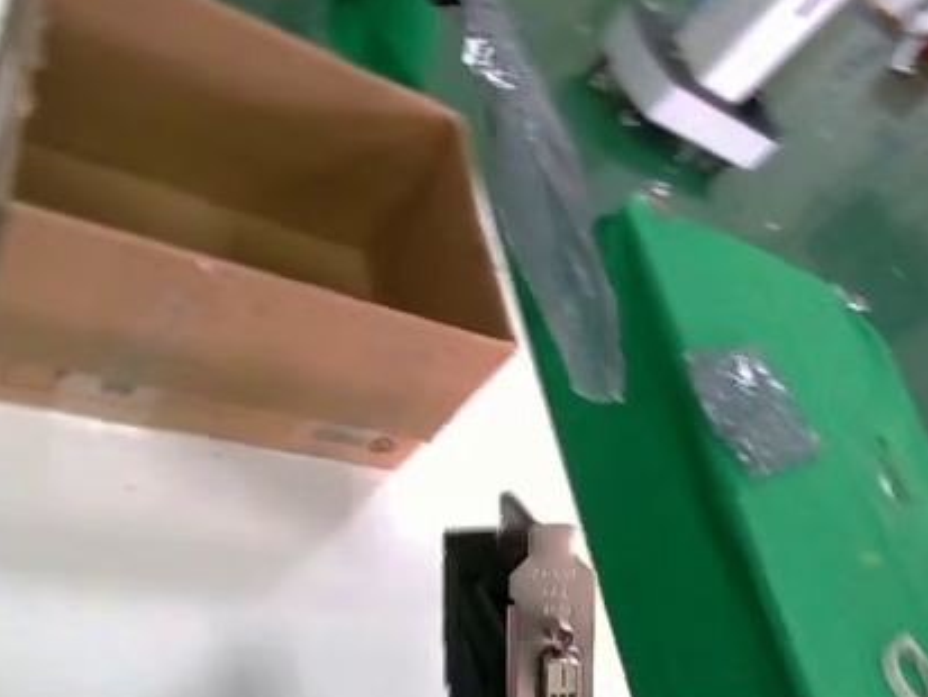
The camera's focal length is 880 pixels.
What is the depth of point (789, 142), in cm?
424.6
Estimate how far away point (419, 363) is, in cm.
57.5
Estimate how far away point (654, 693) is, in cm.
104.5
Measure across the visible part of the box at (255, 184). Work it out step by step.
Physical size ≈ 28.6 cm
Edge pixels: (210, 435), (283, 33)
Apparent size = √((283 - 210)² + (435 - 33)²) = 409 px
